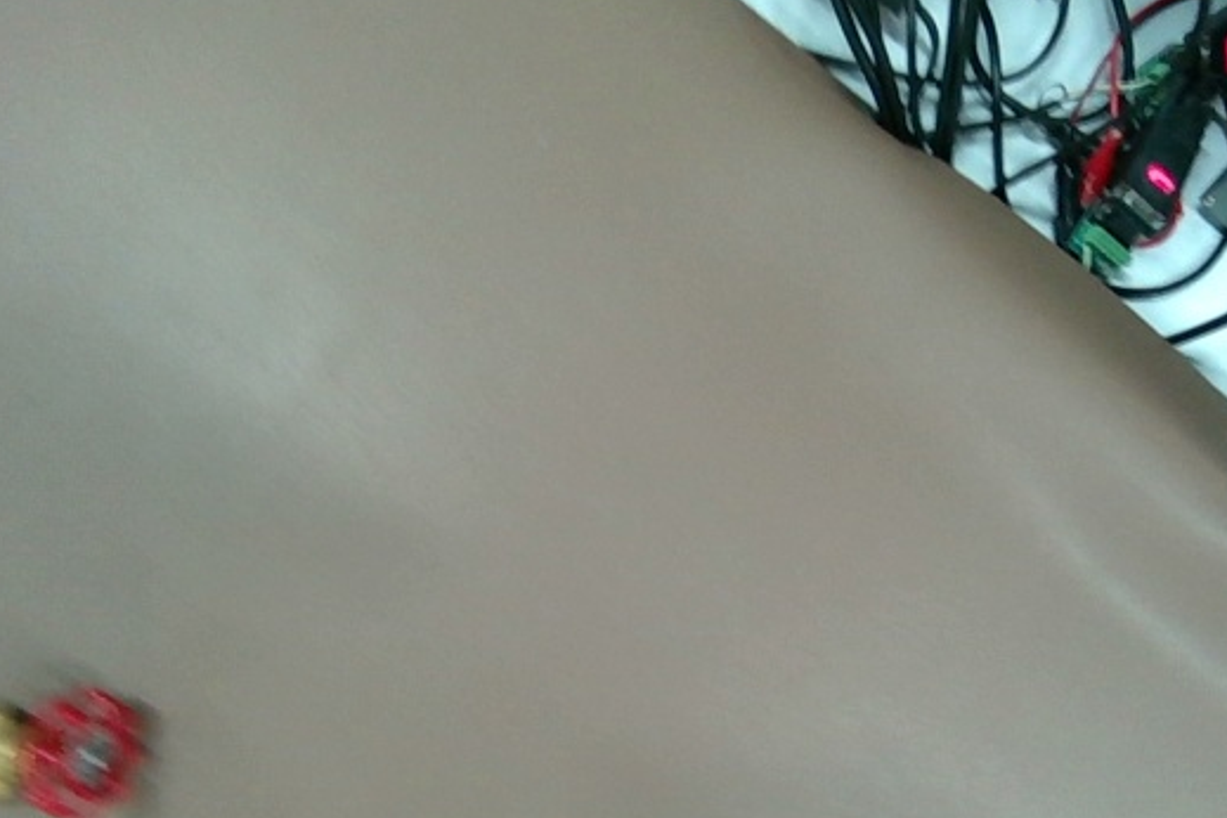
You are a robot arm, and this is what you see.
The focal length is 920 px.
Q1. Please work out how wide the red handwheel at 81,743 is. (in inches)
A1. 1.8 inches.

